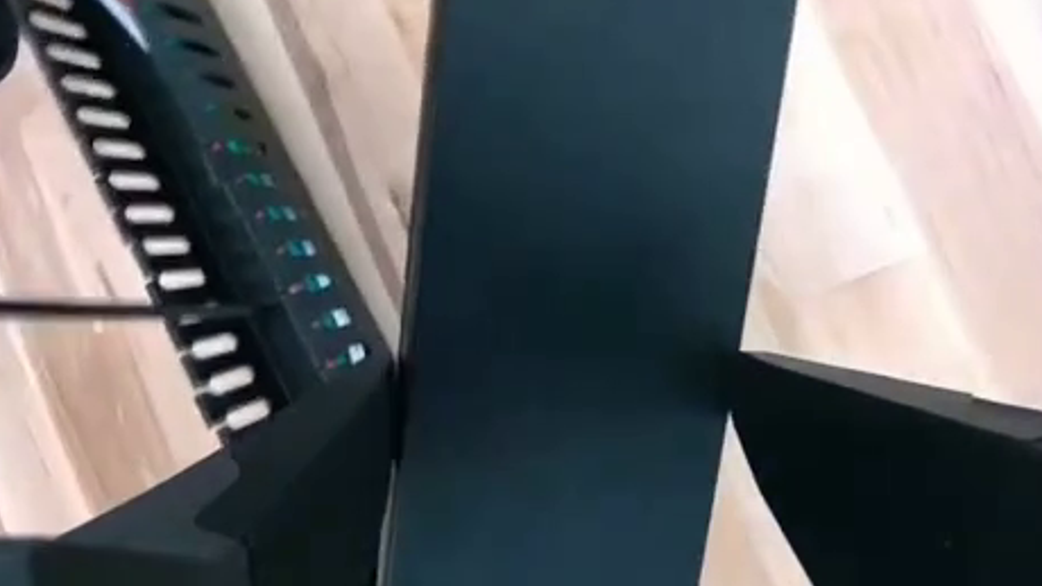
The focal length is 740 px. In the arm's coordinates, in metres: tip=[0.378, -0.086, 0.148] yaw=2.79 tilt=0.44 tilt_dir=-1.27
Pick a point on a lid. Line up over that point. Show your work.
Lid: pixel (594, 204)
Going straight down, the gripper lands at: (565, 379)
Offset right in the image ≈ 0.006 m
Offset up in the image ≈ 0.025 m
Image right, in the arm's axes = (cos(yaw), sin(yaw)) = (cos(2.79), sin(2.79)) = (-0.939, 0.344)
Image up, in the arm's axes = (-sin(yaw), cos(yaw)) = (-0.344, -0.939)
Move = offset right · image right + offset up · image up = 0.006 · (-0.939, 0.344) + 0.025 · (-0.344, -0.939) = (-0.014, -0.021) m
Target = tip + move = (0.378, -0.086) + (-0.014, -0.021) = (0.364, -0.107) m
Length of the move = √((-0.014)² + (-0.021)²) = 0.025 m
Already lined up (within 0.02 m)? 0.025 ≥ 0.02, so no
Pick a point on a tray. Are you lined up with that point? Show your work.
Tray: pixel (186, 231)
Going straight down, the gripper lands at: (565, 379)
Offset right in the image ≈ -0.173 m
Offset up in the image ≈ 0.025 m
Image right, in the arm's axes = (cos(yaw), sin(yaw)) = (cos(2.79), sin(2.79)) = (-0.939, 0.344)
Image up, in the arm's axes = (-sin(yaw), cos(yaw)) = (-0.344, -0.939)
Move = offset right · image right + offset up · image up = -0.173 · (-0.939, 0.344) + 0.025 · (-0.344, -0.939) = (0.154, -0.083) m
Target = tip + move = (0.378, -0.086) + (0.154, -0.083) = (0.532, -0.169) m
Length of the move = √(0.154² + (-0.083)²) = 0.175 m
Lined up (within 0.02 m)? 0.175 ≥ 0.02, so no
